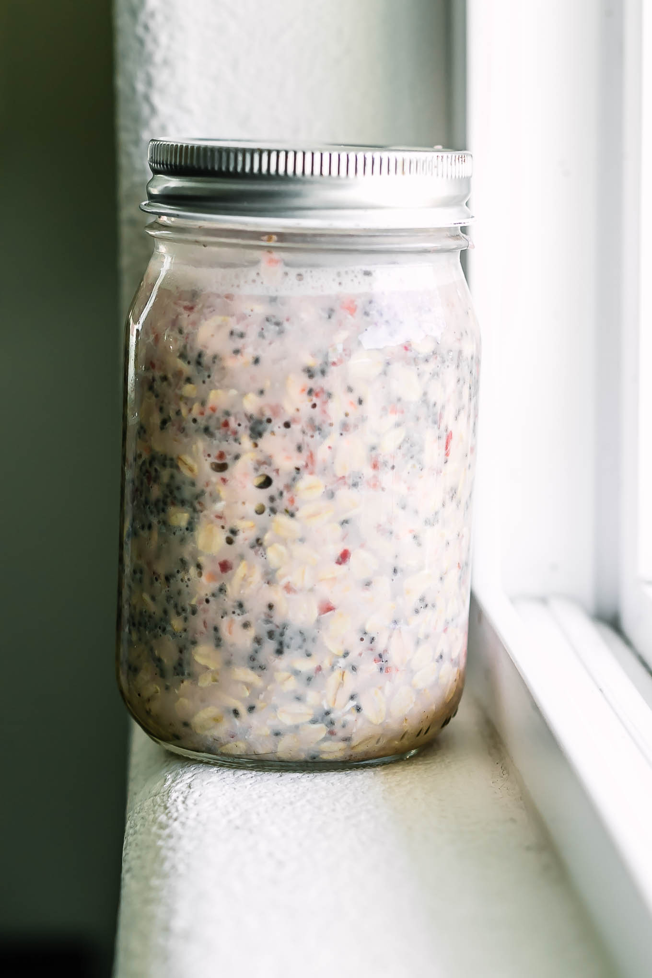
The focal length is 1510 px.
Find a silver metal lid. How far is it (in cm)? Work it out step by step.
Location: (308, 186)
Edge pixels: (149, 180), (469, 192)
Size in the image = √((469 − 149)² + (192 − 180)²) = 320 px
Physical size ≈ 6.9 cm
Distance from the camera = focal length × physical size / size in the image = 1510 × 6.9 / 320 = 32.6 cm
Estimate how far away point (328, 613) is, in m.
0.335
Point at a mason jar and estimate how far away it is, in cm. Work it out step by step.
Location: (298, 453)
Edge pixels: (284, 766), (313, 150)
Size in the image = √((313 − 284)² + (766 − 150)²) = 617 px
Physical size ≈ 13.7 cm
Distance from the camera = focal length × physical size / size in the image = 1510 × 13.7 / 617 = 33.5 cm
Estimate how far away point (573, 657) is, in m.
0.377
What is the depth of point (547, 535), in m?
0.416
